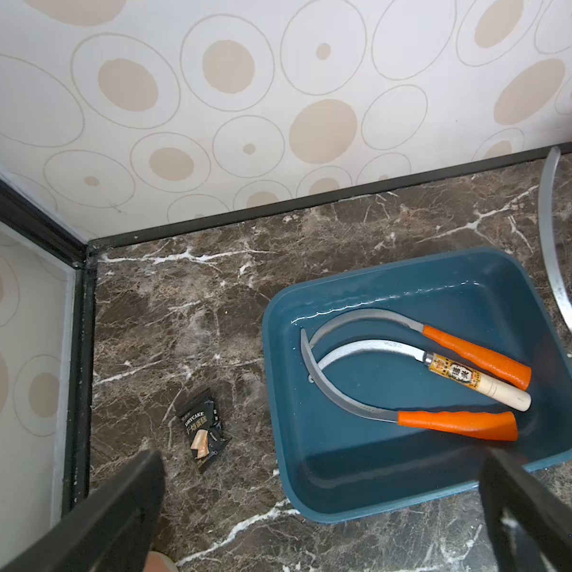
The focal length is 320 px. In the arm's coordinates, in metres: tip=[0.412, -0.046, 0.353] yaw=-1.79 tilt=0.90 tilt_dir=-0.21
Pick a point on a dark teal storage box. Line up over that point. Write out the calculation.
Dark teal storage box: pixel (359, 467)
Where the gripper would land: (327, 447)
Error right in the picture ≈ 0.039 m
Error up in the picture ≈ -0.021 m
Picture right, in the arm's axes = (cos(yaw), sin(yaw)) = (cos(-1.79), sin(-1.79)) = (-0.217, -0.976)
Picture up, in the arm's axes = (-sin(yaw), cos(yaw)) = (0.976, -0.217)
Move = error right × picture right + error up × picture up = 0.039 × (-0.217, -0.976) + (-0.021) × (0.976, -0.217) = (-0.029, -0.034) m
Goal = tip + move = (0.412, -0.046) + (-0.029, -0.034) = (0.383, -0.080) m
Length of the move = √((-0.029)² + (-0.034)²) = 0.045 m
Already lined up (within 0.02 m)? 0.045 ≥ 0.02, so no
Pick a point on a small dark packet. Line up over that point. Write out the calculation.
Small dark packet: pixel (200, 420)
Where the gripper would land: (327, 447)
Error right in the picture ≈ -0.157 m
Error up in the picture ≈ 0.030 m
Picture right, in the arm's axes = (cos(yaw), sin(yaw)) = (cos(-1.79), sin(-1.79)) = (-0.217, -0.976)
Picture up, in the arm's axes = (-sin(yaw), cos(yaw)) = (0.976, -0.217)
Move = error right × picture right + error up × picture up = -0.157 × (-0.217, -0.976) + 0.030 × (0.976, -0.217) = (0.063, 0.147) m
Goal = tip + move = (0.412, -0.046) + (0.063, 0.147) = (0.475, 0.101) m
Length of the move = √(0.063² + 0.147²) = 0.160 m
Already lined up (within 0.02 m)? 0.160 ≥ 0.02, so no
